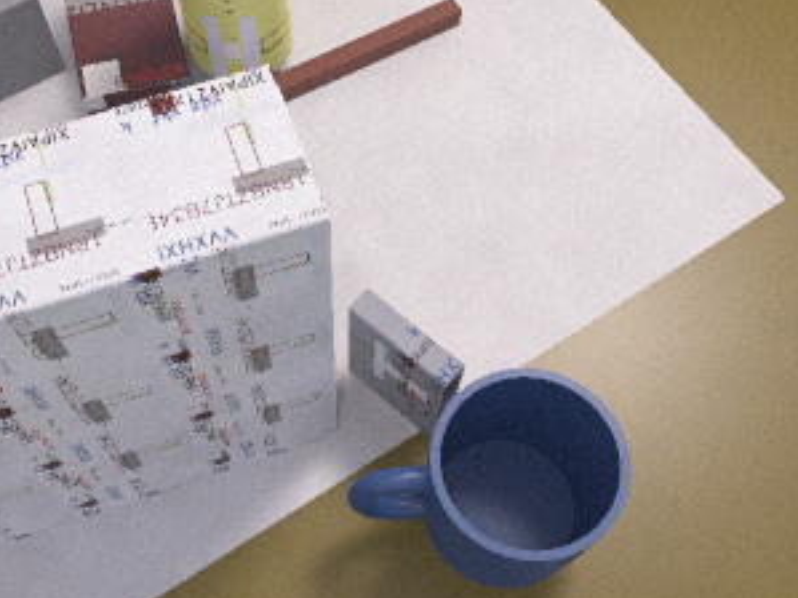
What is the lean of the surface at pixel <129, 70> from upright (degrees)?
90 deg

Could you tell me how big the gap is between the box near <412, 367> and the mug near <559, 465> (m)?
0.005 m

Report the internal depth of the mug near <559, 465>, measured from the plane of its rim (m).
0.070 m

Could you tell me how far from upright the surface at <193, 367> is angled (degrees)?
0 deg

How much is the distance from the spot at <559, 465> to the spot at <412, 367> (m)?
0.089 m

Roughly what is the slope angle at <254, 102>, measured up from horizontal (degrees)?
0 deg

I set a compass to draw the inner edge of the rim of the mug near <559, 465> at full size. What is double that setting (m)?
0.065 m

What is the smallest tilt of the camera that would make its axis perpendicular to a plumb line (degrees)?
64 deg

